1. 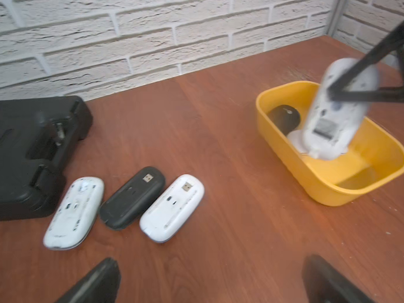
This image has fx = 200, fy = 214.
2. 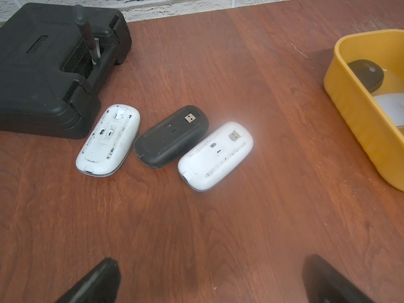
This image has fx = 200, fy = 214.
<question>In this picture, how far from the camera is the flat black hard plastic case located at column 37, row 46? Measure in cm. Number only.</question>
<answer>31.3</answer>
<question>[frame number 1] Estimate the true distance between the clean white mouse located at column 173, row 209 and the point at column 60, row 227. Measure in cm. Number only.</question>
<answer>16.1</answer>
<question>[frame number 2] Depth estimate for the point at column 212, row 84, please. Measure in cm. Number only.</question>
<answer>35.4</answer>
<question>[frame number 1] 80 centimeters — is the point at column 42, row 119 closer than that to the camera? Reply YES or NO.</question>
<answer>YES</answer>
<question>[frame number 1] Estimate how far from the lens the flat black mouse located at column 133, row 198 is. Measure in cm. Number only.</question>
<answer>31.5</answer>
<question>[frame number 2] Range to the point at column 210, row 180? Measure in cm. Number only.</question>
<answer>24.3</answer>
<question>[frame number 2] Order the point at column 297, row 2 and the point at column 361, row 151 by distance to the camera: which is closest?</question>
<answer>point at column 361, row 151</answer>
